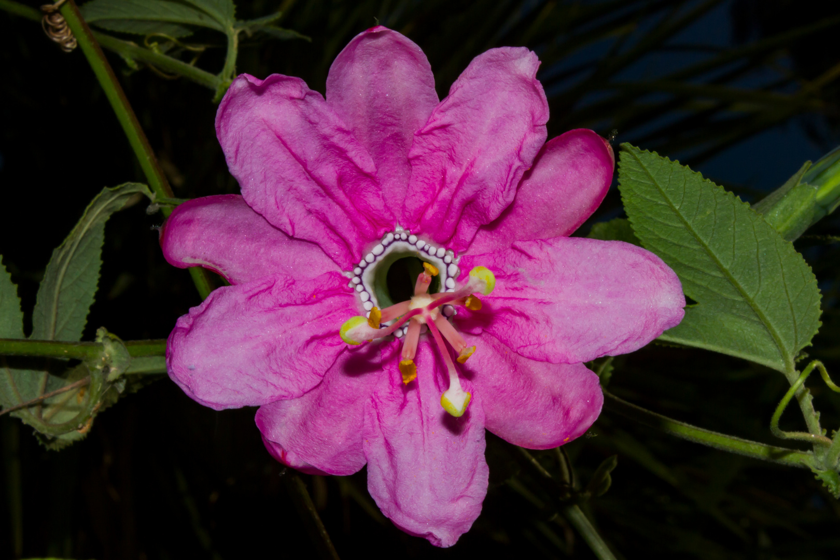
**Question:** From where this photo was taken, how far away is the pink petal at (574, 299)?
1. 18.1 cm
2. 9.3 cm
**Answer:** 1

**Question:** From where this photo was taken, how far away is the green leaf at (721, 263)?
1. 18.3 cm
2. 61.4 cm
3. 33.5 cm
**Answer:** 1

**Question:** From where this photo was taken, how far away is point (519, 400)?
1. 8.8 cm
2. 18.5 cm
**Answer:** 2

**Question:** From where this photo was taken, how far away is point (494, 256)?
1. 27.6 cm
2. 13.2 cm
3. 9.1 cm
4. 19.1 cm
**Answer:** 4

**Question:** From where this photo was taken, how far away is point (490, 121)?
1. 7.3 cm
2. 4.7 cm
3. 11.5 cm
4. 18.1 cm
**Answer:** 4

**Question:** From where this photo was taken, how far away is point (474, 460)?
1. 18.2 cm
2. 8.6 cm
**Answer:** 1

